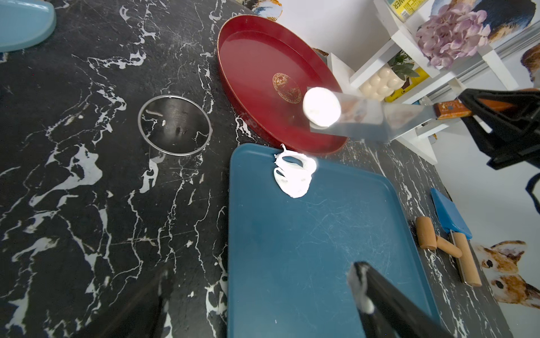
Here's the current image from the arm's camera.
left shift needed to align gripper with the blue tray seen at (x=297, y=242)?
No.
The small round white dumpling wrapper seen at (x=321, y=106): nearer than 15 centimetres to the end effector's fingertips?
No.
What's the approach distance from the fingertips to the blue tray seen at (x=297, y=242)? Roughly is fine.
0.12 metres.
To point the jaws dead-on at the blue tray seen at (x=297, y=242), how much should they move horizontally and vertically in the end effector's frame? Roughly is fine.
0.04 metres to the right / 0.11 metres down.
